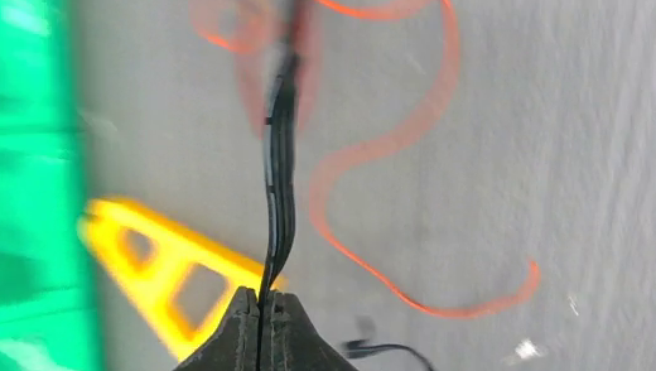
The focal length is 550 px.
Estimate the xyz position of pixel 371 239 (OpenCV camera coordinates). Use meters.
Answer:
(0.024, 0.031, 0.317)

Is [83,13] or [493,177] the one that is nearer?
[493,177]

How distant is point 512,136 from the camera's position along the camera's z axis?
0.28 metres

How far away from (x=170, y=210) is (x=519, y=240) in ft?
0.70

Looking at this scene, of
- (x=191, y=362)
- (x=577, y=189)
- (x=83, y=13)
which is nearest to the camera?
(x=191, y=362)

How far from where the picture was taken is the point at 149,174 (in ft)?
1.15

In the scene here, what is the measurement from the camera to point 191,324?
1.211 feet

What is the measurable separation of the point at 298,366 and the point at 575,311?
0.818ft

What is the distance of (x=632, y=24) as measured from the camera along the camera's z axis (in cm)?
25.8

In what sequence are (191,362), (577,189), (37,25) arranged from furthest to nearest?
(37,25)
(577,189)
(191,362)

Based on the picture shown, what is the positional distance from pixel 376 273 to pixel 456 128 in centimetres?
9.4

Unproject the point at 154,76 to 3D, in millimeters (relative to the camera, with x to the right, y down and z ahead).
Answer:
(-107, -67, 334)

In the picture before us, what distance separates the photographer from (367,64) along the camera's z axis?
295 mm

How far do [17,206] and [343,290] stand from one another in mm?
257

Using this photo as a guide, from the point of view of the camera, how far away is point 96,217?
356 mm

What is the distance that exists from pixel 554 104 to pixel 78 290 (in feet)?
1.00

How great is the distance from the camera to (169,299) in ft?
1.18

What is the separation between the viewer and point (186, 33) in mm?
321

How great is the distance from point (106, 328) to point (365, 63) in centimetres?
27.0

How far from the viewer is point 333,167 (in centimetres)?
31.4

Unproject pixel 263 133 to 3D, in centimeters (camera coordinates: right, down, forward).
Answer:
(-3.9, -3.0, 32.1)

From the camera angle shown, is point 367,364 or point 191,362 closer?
point 191,362
